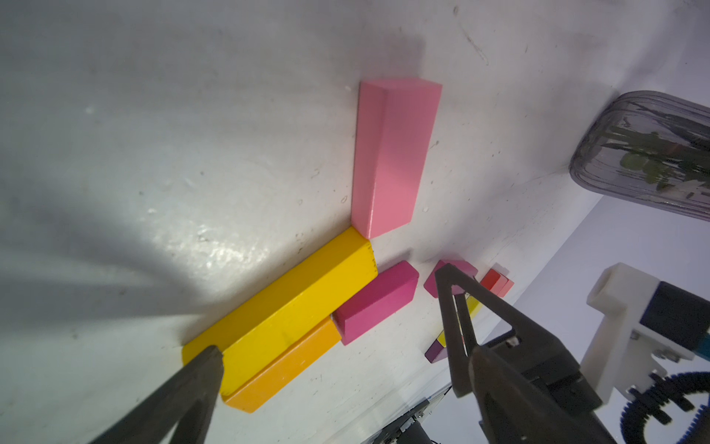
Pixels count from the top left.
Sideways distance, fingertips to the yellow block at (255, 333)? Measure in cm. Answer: 3.9 cm left
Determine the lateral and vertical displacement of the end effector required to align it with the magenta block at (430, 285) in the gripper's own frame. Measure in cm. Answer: 6.9 cm right, 5.5 cm down
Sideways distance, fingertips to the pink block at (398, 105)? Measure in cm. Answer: 1.6 cm right
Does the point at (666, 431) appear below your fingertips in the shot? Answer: yes
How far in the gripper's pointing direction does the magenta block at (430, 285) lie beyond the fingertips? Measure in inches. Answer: 4.0 in
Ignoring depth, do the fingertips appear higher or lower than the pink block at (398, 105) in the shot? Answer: lower
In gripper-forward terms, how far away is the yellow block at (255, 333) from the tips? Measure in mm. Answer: 10 mm
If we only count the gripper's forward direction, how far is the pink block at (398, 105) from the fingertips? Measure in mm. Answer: 28 mm
